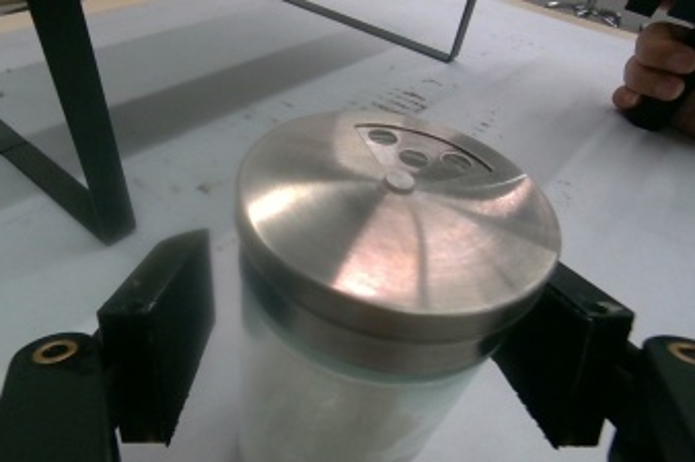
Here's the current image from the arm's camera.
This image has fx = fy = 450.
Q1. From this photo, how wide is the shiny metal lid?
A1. 42 mm

